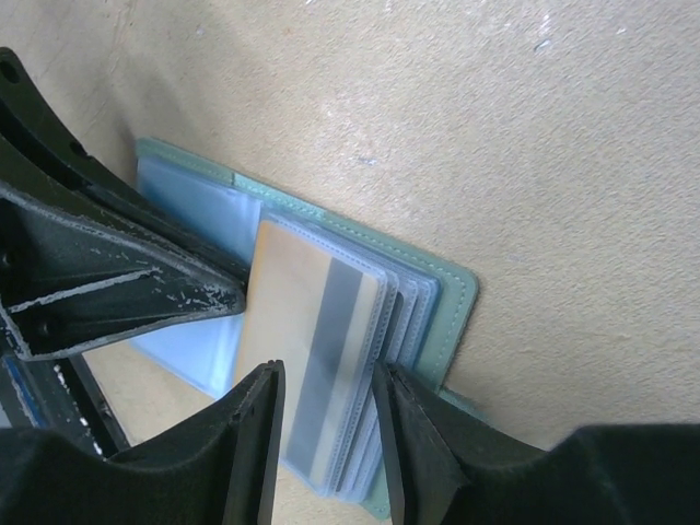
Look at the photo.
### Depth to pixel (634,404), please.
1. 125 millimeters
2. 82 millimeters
1. 125 millimeters

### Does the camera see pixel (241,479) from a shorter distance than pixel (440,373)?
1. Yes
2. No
1. Yes

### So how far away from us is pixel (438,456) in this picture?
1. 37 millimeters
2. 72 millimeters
2. 72 millimeters

